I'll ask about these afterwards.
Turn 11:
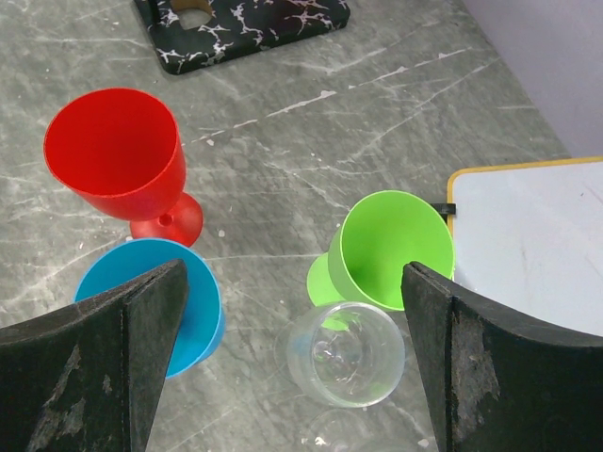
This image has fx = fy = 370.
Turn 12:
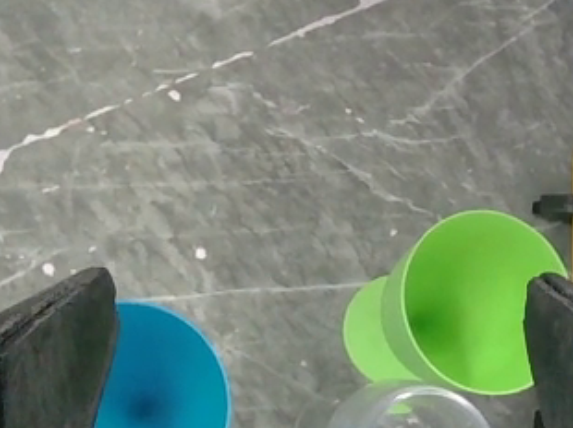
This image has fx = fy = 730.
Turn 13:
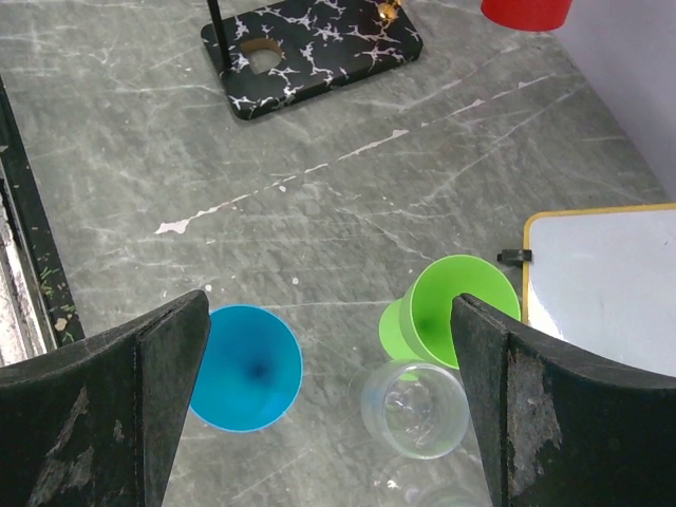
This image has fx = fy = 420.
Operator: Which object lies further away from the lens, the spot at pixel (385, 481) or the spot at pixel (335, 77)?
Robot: The spot at pixel (335, 77).
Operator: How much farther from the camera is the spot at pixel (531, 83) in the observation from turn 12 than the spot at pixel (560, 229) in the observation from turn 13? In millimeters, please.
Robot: 86 millimetres.
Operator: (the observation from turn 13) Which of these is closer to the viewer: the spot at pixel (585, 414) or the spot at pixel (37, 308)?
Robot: The spot at pixel (585, 414).
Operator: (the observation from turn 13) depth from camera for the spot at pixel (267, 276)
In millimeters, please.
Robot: 461 millimetres.
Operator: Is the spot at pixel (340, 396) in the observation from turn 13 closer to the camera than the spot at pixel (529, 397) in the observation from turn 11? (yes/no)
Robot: No.
